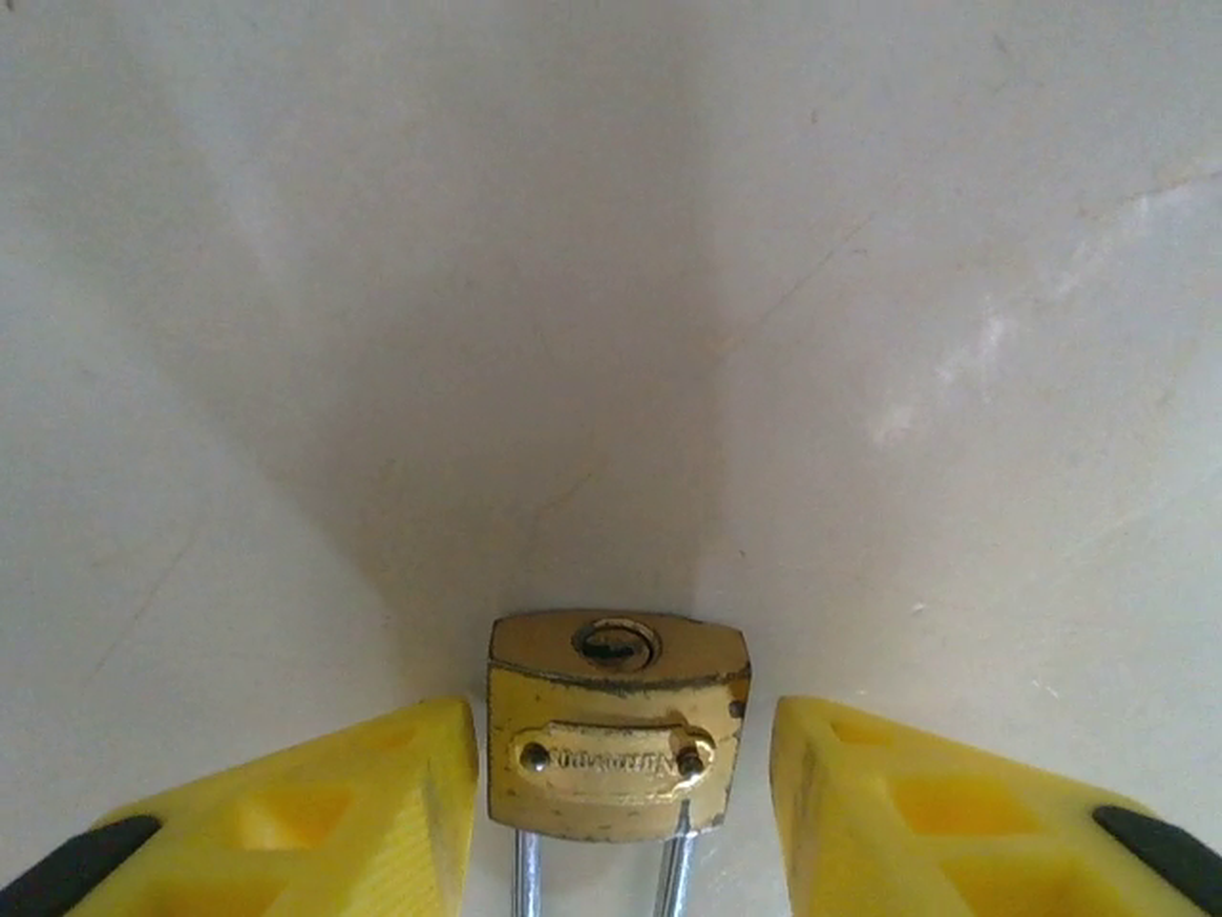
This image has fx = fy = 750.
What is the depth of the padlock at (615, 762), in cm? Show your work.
Real size ≈ 2.8 cm
Edges: (487, 762), (734, 762)
Size in pixels = 734 - 487 = 247 px
Depth = focal length · real size / size in pixels = 750 · 2.8 / 247 = 8.5 cm
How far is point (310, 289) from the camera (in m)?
0.073
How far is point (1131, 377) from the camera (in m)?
0.080
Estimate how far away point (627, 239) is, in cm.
7.2
